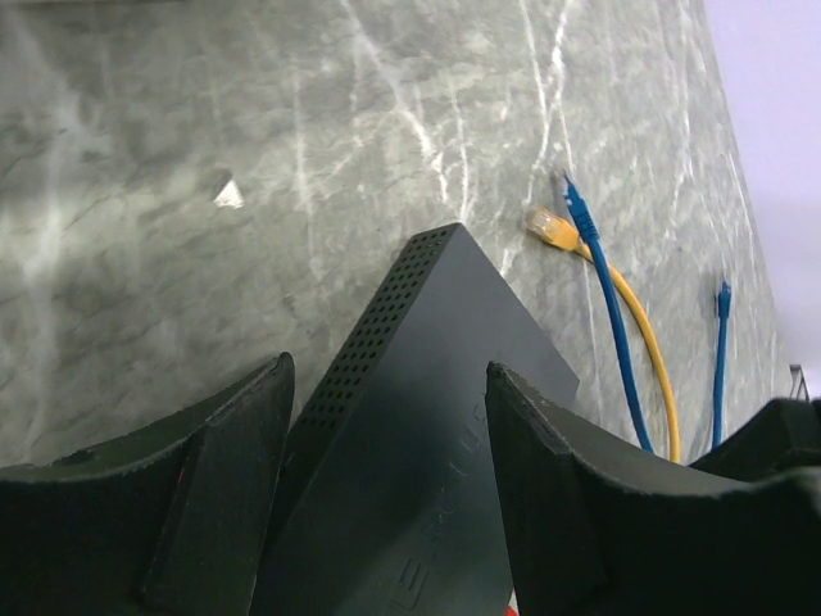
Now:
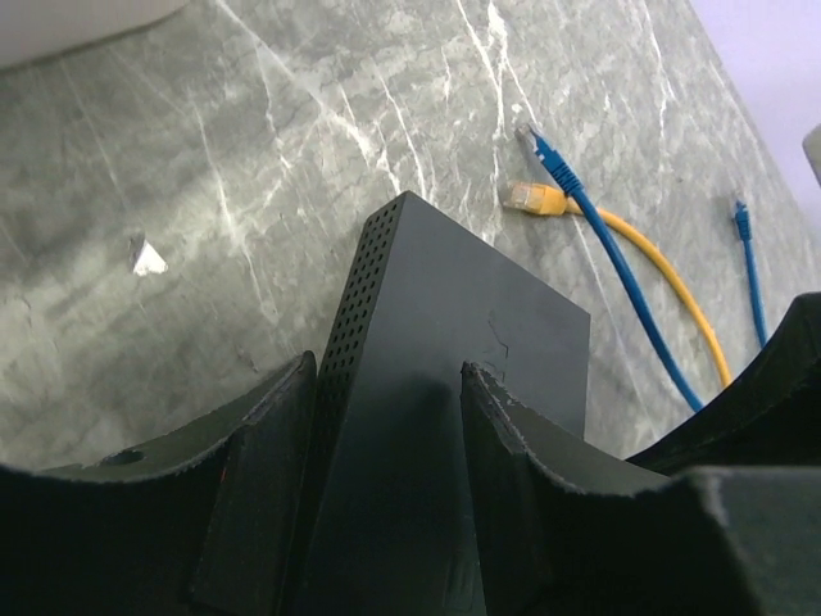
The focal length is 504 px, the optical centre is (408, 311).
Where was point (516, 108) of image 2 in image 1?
[557, 146]
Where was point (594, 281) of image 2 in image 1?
[588, 319]
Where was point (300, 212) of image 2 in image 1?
[360, 188]
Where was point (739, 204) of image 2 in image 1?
[725, 285]
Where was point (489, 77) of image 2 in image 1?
[541, 112]
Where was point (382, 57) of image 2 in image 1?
[457, 70]
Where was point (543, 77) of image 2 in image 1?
[586, 125]
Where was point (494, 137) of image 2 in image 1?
[533, 167]
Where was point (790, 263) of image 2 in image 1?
[756, 351]
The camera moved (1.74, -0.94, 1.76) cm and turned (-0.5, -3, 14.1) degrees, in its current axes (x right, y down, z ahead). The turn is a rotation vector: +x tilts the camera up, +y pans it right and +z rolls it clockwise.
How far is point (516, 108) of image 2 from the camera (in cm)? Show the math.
Match in image 1: (557, 146)
Lens distortion: small
With the camera's turn undone = (557, 146) rotated by (0.5, 3, -14.1) degrees = (540, 103)
Disparity in x = 540 - 516 = 24 px
Pixels from centre = 540 - 408 = 132 px
Depth = (focal length · move right - pixels from centre · move ahead) / disparity = (504 · 1.74 - 132 · 1.76) / 24 = (876.96 - 232.32) / 24 = 644.64 / 24 = 26.9 cm
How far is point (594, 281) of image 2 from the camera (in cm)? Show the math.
Match in image 1: (588, 319)
Lens distortion: small
With the camera's turn undone = (588, 319) rotated by (0.5, 3, -14.1) degrees = (614, 266)
Disparity in x = 614 - 594 = 20 px
Pixels from centre = 614 - 408 = 206 px
Depth = (focal length · move right - pixels from centre · move ahead) / disparity = (504 · 1.74 - 206 · 1.76) / 20 = (876.96 - 362.56) / 20 = 514.4 / 20 = 25.7 cm
